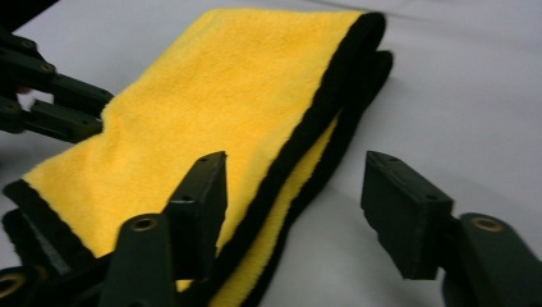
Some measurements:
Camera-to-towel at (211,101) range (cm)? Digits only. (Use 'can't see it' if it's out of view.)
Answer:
16.4
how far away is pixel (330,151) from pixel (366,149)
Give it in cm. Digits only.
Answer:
2.2
